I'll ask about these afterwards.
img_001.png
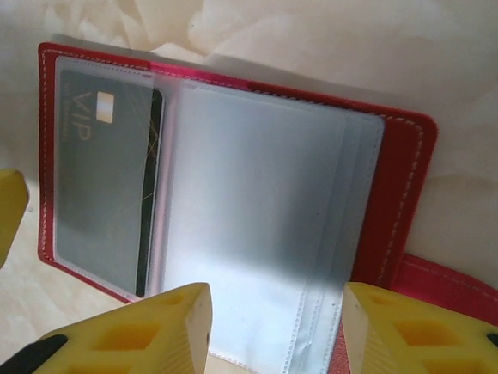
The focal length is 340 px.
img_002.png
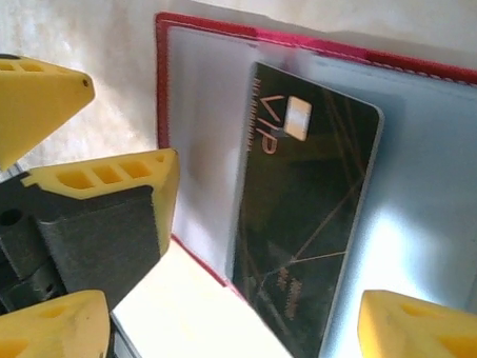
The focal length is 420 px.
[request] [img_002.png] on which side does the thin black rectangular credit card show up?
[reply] Right.
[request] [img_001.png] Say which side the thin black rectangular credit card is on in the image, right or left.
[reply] Left.
